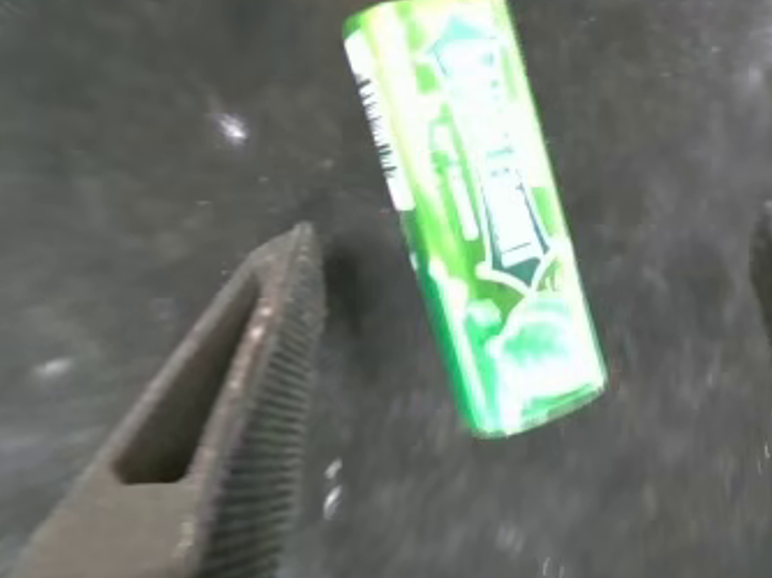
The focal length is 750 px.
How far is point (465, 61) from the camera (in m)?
0.134
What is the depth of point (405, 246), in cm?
15.1
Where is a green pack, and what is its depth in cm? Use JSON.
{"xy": [470, 202], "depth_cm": 13.7}
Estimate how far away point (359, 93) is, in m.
0.145
